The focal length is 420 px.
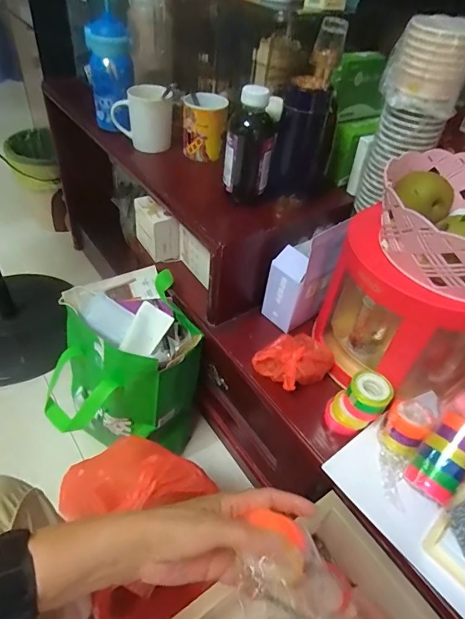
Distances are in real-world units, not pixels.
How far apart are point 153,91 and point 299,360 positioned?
554 mm

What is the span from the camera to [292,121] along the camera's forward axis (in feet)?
1.999

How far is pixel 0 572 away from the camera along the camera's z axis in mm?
289

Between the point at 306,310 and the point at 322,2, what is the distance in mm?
484

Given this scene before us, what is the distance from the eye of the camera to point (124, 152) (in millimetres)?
819

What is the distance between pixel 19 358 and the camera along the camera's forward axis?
42.87 inches

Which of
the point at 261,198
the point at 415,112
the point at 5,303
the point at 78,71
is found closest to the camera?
the point at 415,112

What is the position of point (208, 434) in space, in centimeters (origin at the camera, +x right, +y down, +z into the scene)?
(-5.5, 28.6, 95.6)

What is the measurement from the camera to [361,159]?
2.345 feet

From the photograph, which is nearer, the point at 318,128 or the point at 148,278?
the point at 318,128

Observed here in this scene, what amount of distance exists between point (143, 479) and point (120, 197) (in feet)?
2.872

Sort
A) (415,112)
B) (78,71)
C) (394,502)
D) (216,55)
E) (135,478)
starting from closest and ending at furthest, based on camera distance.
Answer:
(135,478) < (394,502) < (415,112) < (216,55) < (78,71)

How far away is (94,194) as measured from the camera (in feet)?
4.560

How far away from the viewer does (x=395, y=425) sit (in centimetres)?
55.8

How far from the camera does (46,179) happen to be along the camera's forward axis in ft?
4.039

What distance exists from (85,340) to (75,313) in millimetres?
52

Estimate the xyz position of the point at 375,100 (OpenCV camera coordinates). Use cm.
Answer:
(25.8, -37.9, 75.5)

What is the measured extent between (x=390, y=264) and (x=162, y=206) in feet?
1.490

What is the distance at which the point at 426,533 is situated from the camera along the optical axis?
49.5cm

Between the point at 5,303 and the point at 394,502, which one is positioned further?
the point at 5,303

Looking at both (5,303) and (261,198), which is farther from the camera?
(5,303)

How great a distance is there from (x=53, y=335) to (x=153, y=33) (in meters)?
0.760

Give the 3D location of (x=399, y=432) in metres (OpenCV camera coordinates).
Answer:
(0.223, 0.164, 0.558)
